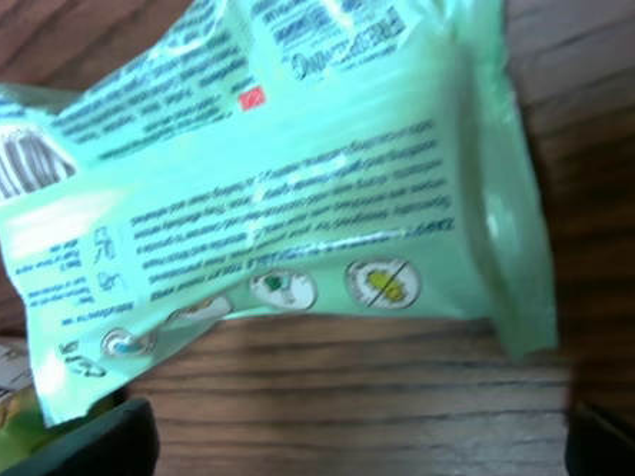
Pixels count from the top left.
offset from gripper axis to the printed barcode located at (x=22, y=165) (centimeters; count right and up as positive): [-7.2, 4.8]
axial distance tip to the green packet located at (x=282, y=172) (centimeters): 0.7
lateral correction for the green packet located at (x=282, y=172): left
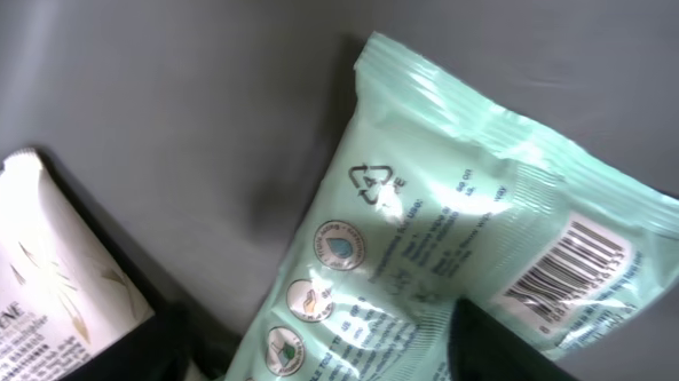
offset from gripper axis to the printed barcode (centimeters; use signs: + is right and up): [6.8, 1.6]
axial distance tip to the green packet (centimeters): 1.2
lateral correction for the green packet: right
